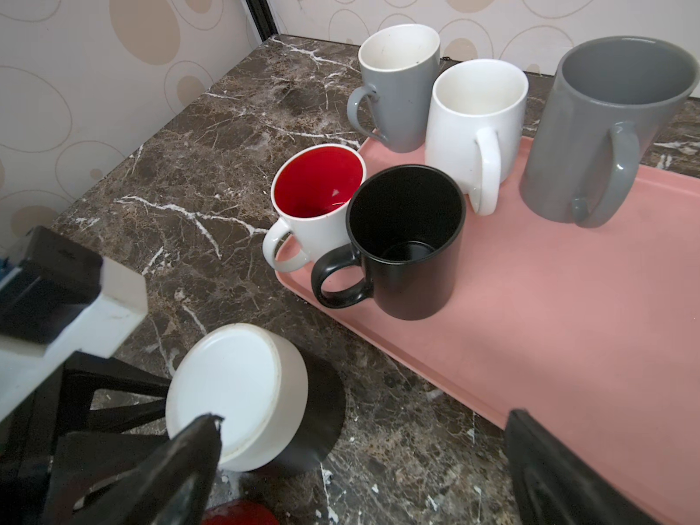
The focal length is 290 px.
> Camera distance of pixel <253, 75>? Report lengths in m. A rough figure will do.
approx. 0.55 m
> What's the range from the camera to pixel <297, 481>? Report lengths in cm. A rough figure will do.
approx. 22 cm
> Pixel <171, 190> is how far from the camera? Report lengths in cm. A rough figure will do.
approx. 43 cm
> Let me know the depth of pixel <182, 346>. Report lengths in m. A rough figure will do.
approx. 0.30 m
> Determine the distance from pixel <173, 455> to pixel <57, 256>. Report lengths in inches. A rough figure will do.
approx. 4 in
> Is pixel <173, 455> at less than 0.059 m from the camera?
no
